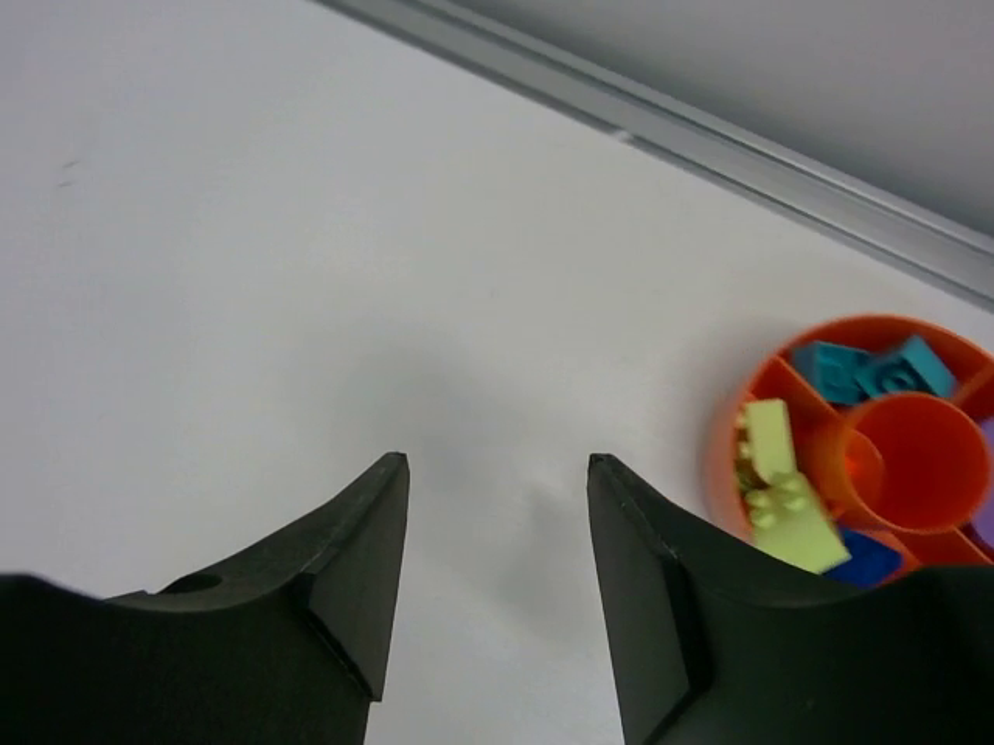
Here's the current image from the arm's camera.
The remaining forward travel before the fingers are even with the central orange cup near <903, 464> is 96 millimeters.
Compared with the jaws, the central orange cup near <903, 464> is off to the right.
